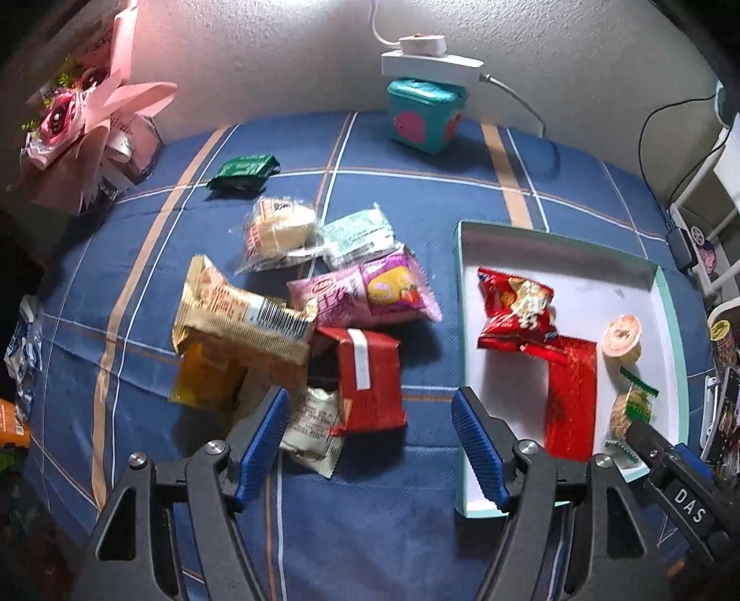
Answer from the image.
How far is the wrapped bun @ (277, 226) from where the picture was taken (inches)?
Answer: ~7.9 in
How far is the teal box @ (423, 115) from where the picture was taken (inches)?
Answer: ~10.1 in
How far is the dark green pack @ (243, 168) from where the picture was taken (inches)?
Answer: ~10.8 in
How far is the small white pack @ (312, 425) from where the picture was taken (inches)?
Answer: ~7.2 in
